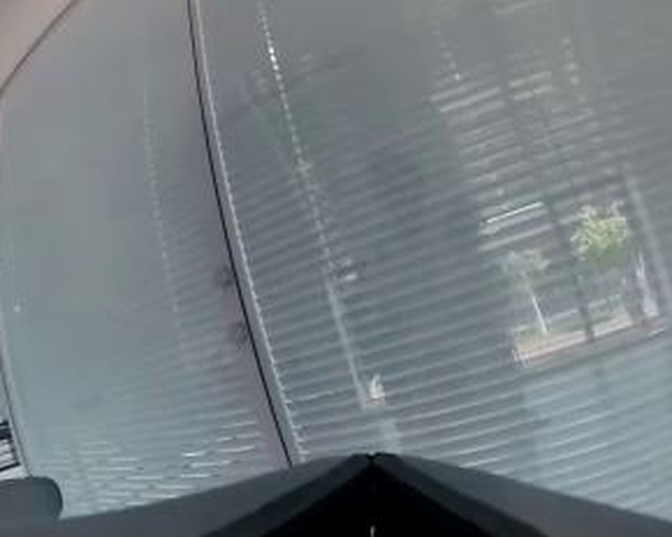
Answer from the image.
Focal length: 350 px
Guess how far point (110, 197) is from the lens. Use mm. Answer in JSON.
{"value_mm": 756}
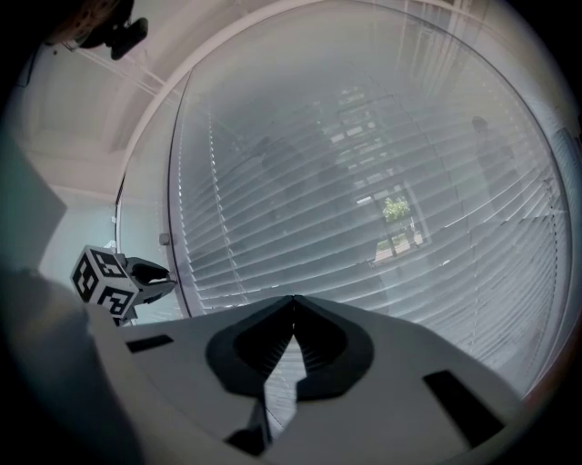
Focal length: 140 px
Guess how far point (382, 237) is from the lens. Use mm. Answer in JSON.
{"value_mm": 156}
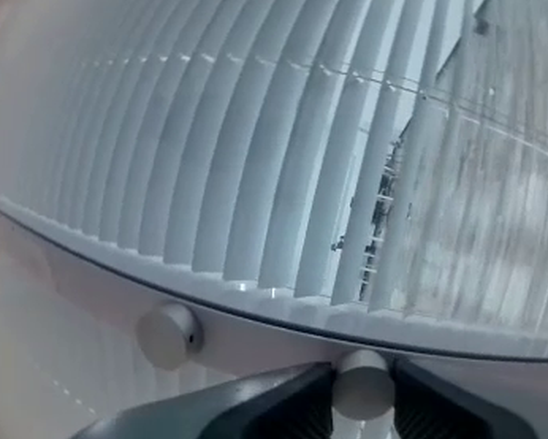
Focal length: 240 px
Guess how far point (238, 105) is from the lens. Use mm. Answer in JSON.
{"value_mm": 162}
